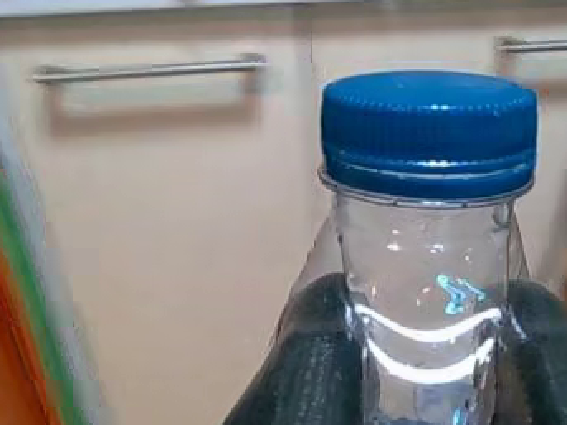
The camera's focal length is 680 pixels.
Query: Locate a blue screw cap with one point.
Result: (x=430, y=129)
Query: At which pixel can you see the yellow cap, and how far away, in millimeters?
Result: Not visible
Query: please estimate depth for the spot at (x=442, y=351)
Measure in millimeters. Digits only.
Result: 82
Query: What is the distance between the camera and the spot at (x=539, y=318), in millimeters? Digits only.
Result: 77
